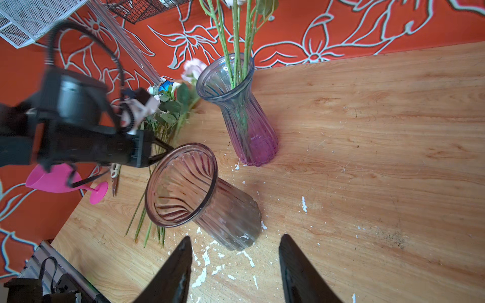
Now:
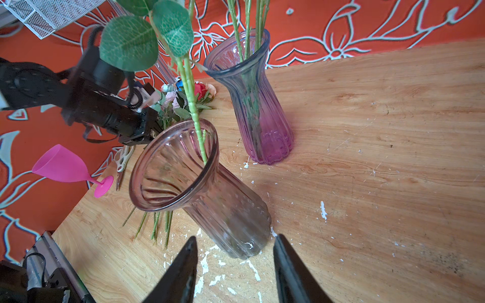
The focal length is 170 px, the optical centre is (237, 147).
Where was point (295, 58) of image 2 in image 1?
[277, 60]
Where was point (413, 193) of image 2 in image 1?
[373, 186]
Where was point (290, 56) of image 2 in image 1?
[273, 58]
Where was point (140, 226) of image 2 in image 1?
[139, 228]
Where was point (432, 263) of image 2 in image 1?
[383, 240]
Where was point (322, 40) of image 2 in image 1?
[301, 44]
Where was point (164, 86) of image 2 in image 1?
[150, 89]
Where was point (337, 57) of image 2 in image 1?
[315, 60]
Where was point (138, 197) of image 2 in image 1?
[155, 215]
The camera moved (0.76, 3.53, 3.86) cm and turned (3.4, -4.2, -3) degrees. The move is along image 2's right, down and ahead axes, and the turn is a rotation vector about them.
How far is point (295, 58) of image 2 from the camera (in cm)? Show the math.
In image 1: (277, 60)
Lens distortion: small, but non-square pixels can throw off triangulation
Depth ≈ 56.0 cm
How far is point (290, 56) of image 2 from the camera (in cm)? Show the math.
In image 1: (273, 58)
Lens distortion: small, but non-square pixels can throw off triangulation
Depth ≈ 56.4 cm
